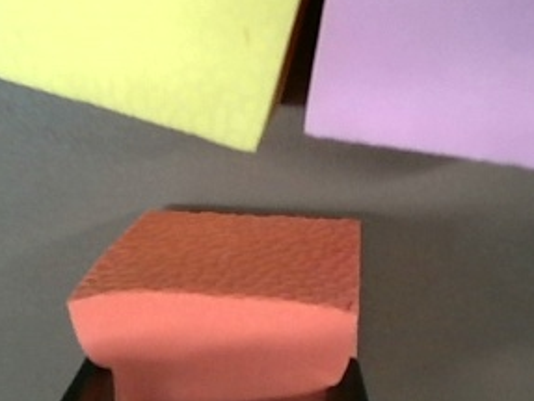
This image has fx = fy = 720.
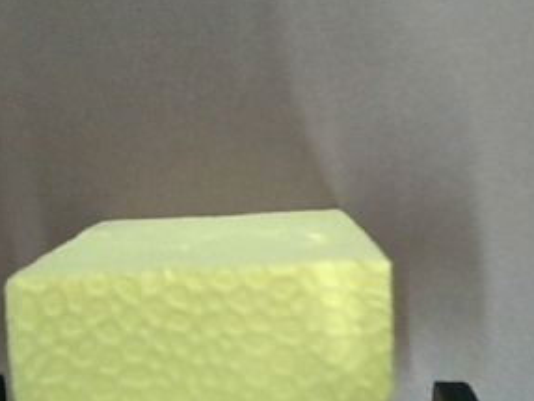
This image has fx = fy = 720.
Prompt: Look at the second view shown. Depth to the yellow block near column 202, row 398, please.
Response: The depth is 108 millimeters.

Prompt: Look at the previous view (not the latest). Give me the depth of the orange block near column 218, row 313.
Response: Maybe 141 millimeters.

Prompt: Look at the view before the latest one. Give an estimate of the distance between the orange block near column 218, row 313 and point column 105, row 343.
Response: I get 25 millimeters.

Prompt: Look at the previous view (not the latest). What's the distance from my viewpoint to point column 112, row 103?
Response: I'd say 140 millimeters.

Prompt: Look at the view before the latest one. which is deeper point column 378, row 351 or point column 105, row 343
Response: It's point column 378, row 351.

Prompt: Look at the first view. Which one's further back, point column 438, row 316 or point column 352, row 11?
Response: That would be point column 438, row 316.

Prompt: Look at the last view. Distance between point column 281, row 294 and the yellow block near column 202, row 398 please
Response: ~19 millimeters

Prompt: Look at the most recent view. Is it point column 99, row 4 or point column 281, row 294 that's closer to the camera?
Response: Looks like point column 281, row 294.

